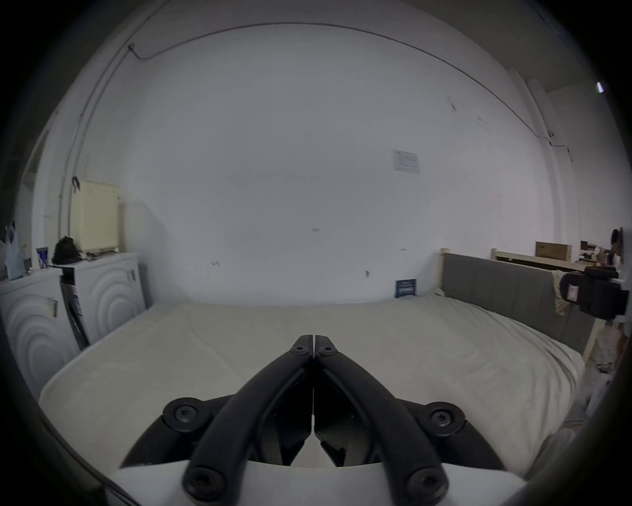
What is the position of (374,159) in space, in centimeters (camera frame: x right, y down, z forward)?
(38.8, -63.5, 112.7)

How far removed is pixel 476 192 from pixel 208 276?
2.29 meters

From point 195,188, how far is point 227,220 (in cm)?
33.4

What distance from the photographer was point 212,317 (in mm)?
847

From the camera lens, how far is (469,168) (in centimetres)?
122.5

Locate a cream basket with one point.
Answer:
[93, 216]

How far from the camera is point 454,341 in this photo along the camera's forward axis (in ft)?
1.88

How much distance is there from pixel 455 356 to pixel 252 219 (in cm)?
121.5

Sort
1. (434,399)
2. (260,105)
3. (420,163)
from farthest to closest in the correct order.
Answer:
(420,163) → (260,105) → (434,399)

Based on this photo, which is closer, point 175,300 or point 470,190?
point 175,300

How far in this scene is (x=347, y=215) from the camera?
3.753 feet

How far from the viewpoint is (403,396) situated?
379 millimetres

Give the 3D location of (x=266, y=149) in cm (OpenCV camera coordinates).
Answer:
(-31.4, -66.0, 104.4)

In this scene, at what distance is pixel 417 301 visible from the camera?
3.502ft

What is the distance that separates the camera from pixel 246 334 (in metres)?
0.72

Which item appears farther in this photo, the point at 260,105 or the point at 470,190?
the point at 470,190

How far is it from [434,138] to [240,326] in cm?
190.2

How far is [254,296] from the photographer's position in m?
1.12
